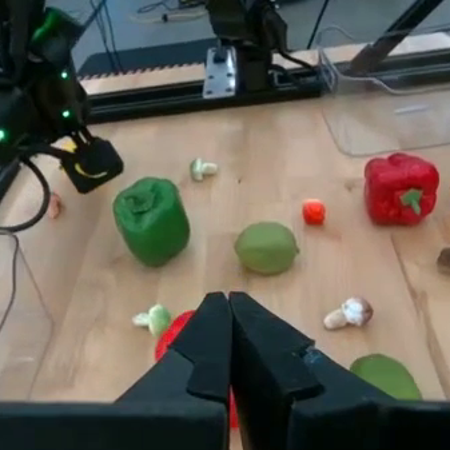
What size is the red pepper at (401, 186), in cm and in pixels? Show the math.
True size ≈ 7.3 cm
Endpoints: (401, 152), (401, 225)
Size in the image = 225 - 152 = 73 px
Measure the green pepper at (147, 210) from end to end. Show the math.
True size ≈ 8.9 cm
Endpoints: (137, 181), (166, 263)
Size in the image = √((166 - 137)² + (263 - 181)²) = 87 px
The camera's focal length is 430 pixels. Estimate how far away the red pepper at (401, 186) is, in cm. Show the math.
Depth = focal length × true size / size in the image = 430 × 7.3 / 73 = 43.0 cm
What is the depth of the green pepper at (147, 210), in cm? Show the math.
Depth = focal length × true size / size in the image = 430 × 8.9 / 87 = 44.0 cm
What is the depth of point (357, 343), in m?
0.363
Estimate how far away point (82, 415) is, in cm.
3.5
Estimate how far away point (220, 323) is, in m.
0.087
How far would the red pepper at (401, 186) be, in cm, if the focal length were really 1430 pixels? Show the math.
Depth = focal length × true size / size in the image = 1430 × 7.3 / 73 = 143.0 cm
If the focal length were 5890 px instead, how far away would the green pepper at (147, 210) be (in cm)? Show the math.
Depth = focal length × true size / size in the image = 5890 × 8.9 / 87 = 602.5 cm
